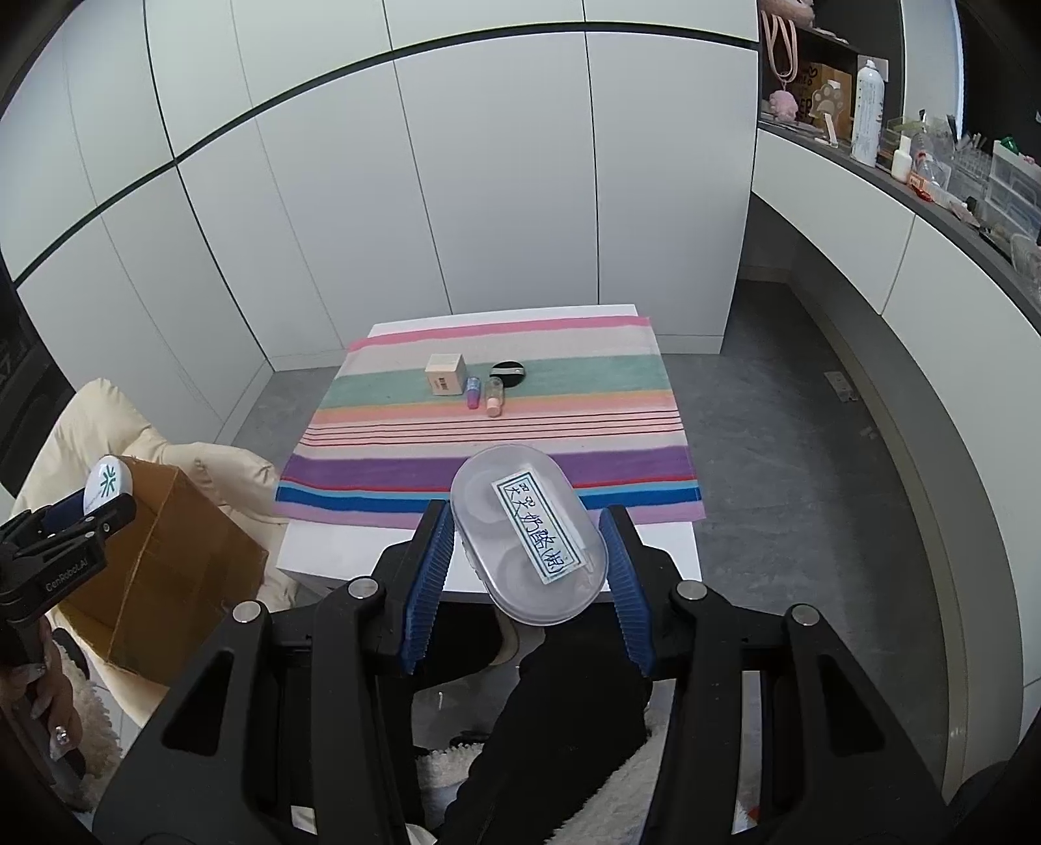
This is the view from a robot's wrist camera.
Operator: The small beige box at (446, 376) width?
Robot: 6.3 centimetres
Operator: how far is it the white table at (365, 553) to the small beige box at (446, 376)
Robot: 28.2 centimetres
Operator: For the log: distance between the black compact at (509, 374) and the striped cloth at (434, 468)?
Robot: 19.0 centimetres
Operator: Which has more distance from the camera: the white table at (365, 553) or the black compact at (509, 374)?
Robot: the black compact
